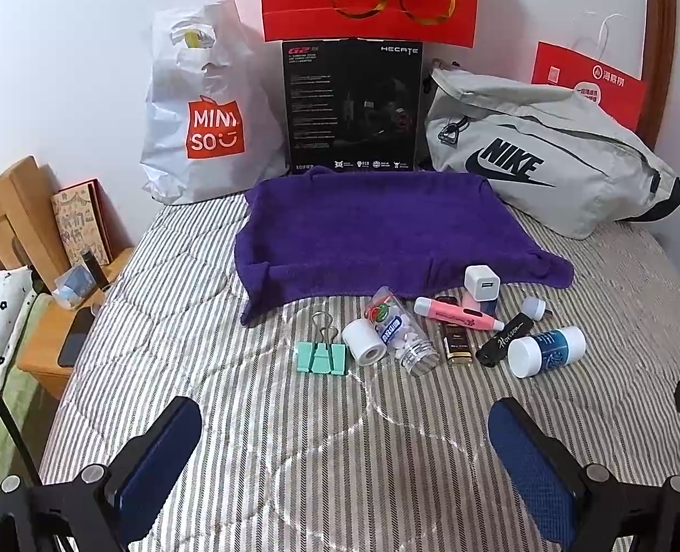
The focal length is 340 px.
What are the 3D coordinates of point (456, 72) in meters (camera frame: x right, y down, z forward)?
(0.184, -0.332, 0.460)

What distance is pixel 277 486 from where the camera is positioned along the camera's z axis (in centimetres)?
21.5

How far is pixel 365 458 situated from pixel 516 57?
68.9cm

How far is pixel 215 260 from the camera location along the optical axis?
413mm

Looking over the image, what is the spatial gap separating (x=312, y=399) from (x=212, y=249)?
25.7 centimetres

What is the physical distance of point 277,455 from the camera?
233 millimetres

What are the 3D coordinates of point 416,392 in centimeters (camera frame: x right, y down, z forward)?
(6.4, 9.7, 27.0)

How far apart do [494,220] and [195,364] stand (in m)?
0.41

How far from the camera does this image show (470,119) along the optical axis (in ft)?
1.61

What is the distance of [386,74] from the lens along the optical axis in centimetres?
45.5

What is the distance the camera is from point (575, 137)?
375 millimetres

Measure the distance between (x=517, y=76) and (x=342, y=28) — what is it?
35.3cm

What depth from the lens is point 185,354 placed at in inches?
12.14

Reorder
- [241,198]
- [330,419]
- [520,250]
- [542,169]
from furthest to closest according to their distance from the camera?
[241,198] > [542,169] > [520,250] > [330,419]

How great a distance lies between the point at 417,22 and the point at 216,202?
41.9 cm

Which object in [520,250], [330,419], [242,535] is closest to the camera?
[242,535]

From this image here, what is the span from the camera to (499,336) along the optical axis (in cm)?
29.8

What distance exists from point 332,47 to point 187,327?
1.403ft

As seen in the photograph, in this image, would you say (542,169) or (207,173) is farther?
(207,173)

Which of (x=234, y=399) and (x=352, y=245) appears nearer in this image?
(x=234, y=399)

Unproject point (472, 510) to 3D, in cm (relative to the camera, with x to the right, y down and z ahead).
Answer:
(9.6, 16.7, 19.1)

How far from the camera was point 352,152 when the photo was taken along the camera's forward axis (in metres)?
0.55

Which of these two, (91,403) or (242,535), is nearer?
(242,535)
